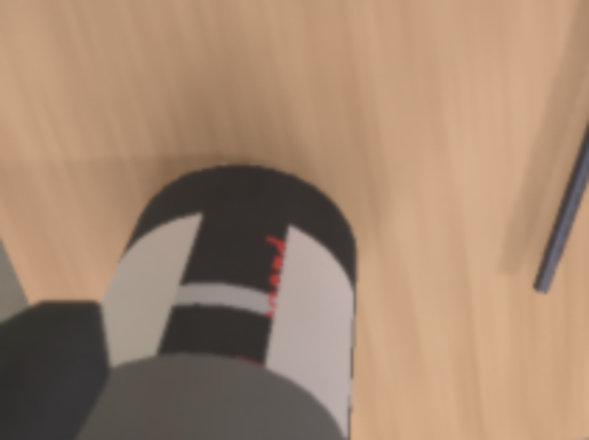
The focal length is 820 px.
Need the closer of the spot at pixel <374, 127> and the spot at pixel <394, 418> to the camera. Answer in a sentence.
The nearer one is the spot at pixel <374, 127>.
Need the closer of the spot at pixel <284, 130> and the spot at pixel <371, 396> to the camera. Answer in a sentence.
The nearer one is the spot at pixel <284, 130>.
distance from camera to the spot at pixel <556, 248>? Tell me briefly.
191 mm or so.
